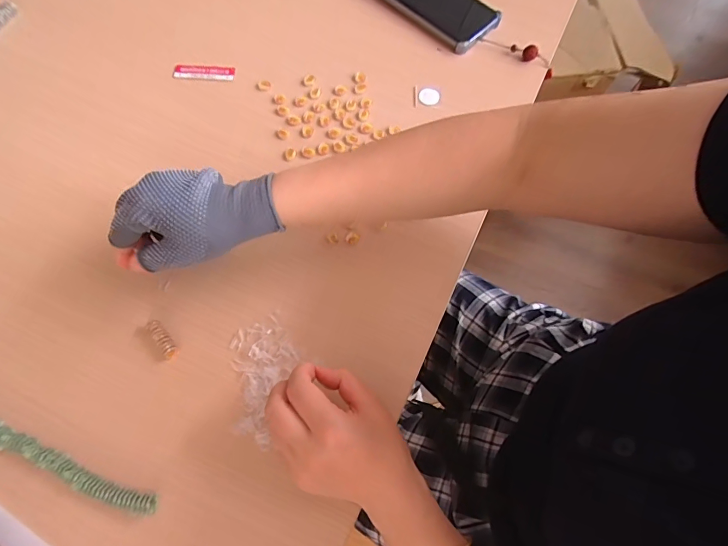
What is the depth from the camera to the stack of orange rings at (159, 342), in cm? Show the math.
Edge pixels: (151, 320), (171, 359)
True span across the line of sight ~ 4.0 cm
Span in pixels = sqrt((171 - 151)**2 + (359 - 320)**2) = 44 px
Focal length ~ 420 px
Depth = focal length * true span / span in pixels = 420 * 4.0 / 44 = 38.2 cm
